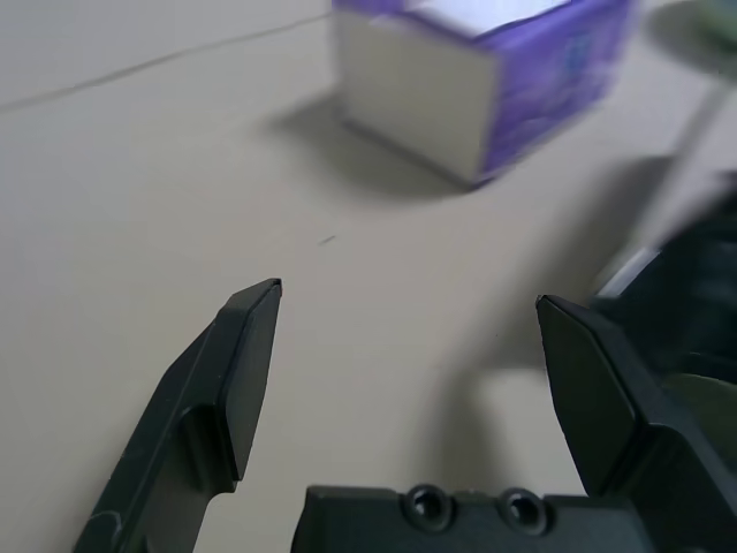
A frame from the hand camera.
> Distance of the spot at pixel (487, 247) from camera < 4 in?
No
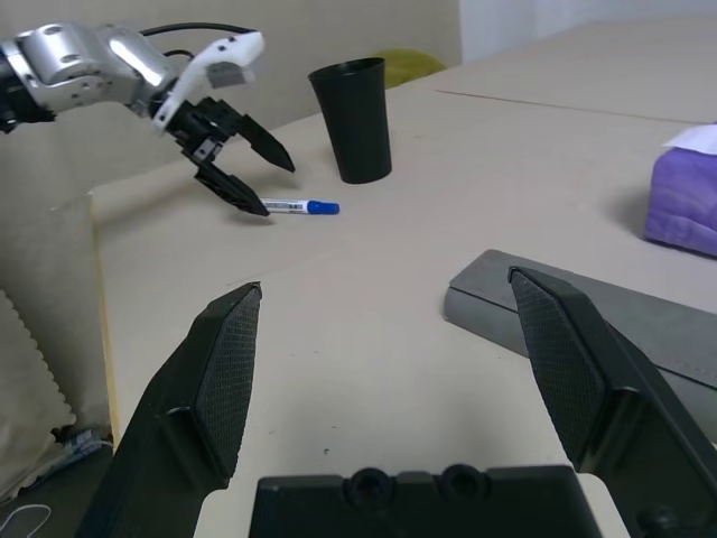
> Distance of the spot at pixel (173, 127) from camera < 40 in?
Yes
